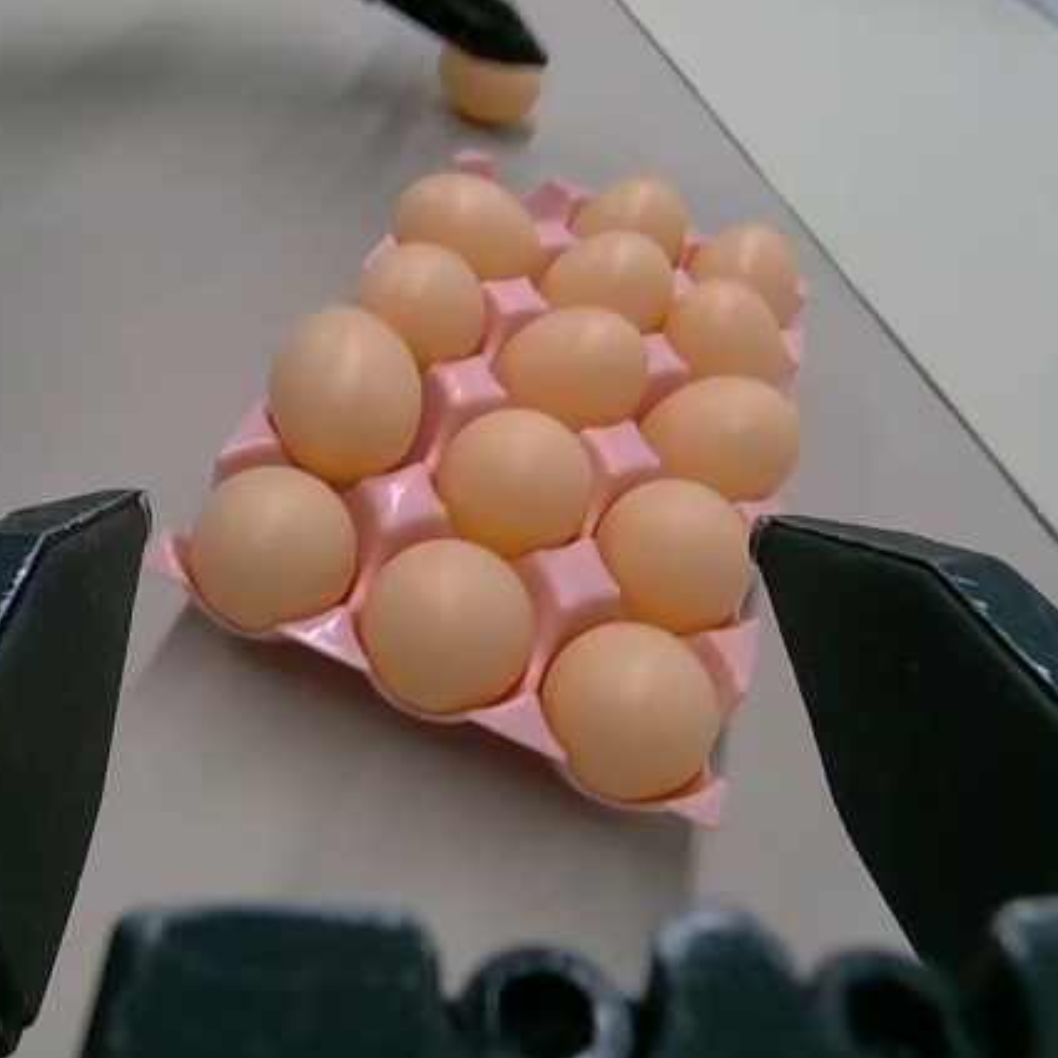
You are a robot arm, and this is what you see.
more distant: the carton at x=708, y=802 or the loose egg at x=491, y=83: the loose egg
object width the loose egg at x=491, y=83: 1 inch
